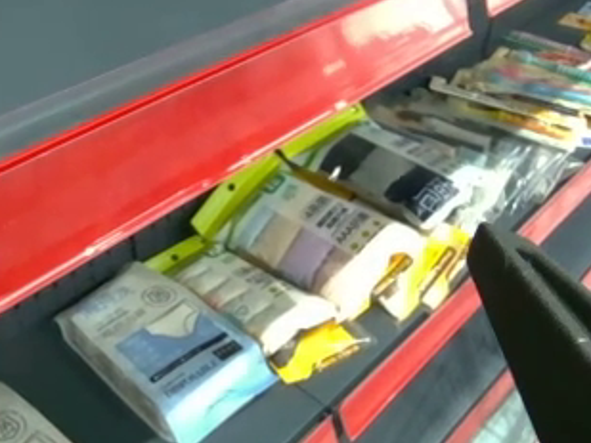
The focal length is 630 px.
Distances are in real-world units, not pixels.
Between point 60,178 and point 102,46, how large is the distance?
2.38 inches

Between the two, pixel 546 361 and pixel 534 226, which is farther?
pixel 534 226

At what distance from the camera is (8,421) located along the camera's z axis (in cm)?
51.4

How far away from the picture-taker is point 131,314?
0.63 meters

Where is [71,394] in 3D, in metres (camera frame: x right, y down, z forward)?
(-0.222, 0.172, 0.591)

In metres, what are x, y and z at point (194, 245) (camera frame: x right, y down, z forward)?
(-0.127, 0.030, 0.773)

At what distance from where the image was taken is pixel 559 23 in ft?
4.51

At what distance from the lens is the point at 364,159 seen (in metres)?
0.80

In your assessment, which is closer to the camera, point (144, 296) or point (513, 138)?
point (144, 296)

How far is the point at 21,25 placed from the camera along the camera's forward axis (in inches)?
9.57

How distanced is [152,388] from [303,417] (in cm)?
15.4

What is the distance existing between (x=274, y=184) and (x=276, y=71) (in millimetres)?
527

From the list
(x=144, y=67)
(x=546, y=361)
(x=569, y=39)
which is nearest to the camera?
(x=546, y=361)

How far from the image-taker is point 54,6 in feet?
0.86

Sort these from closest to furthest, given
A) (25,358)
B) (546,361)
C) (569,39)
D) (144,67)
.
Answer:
(546,361)
(144,67)
(25,358)
(569,39)

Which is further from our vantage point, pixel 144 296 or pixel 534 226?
pixel 534 226

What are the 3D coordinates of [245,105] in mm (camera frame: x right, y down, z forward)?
(-20, -44, 250)

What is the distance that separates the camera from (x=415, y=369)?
729mm

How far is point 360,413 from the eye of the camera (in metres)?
0.65

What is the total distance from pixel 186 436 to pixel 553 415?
0.48 metres

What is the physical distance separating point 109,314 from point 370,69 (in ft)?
1.39

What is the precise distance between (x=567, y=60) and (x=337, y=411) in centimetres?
90.3

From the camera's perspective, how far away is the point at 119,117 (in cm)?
20.7
